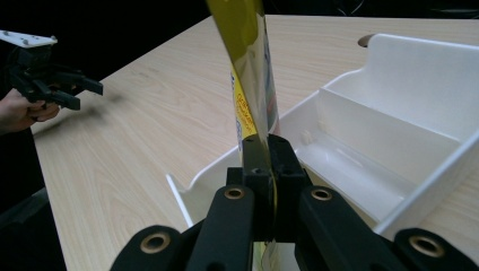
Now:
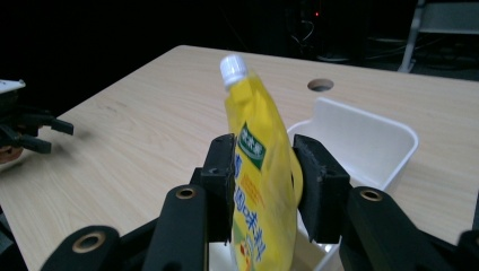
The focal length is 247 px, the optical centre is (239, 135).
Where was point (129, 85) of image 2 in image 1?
[162, 52]
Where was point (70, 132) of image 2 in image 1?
[101, 92]
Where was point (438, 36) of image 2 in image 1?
out of view
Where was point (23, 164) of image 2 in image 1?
[60, 124]
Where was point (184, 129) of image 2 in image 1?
[214, 90]
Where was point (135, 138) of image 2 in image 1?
[163, 100]
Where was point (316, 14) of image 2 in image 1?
out of view
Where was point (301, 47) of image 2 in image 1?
hidden
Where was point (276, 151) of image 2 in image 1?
moved
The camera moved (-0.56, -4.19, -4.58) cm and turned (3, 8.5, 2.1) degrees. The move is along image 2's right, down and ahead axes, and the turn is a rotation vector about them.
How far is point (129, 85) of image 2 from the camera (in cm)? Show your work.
Same point in image 1: (162, 52)
Lens distortion: small
Without the rotation = (162, 52) rotated by (-3, -8.5, -2.1) degrees = (118, 65)
Parallax in y = 65 - 85 = -20 px
Pixels from centre = 65 - 135 = -70 px
Depth = (focal length * move down - pixels from centre * move ahead) / parallax = (247 * (-4.19) - (-70) * (-4.58)) / (-20) = (-1034.93 - 320.6) / (-20) = -1355.53 / (-20) = 67.8 cm
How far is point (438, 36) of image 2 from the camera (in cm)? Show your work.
Same point in image 1: out of view, so can't triangulate
Estimated depth ≈ 167.3 cm
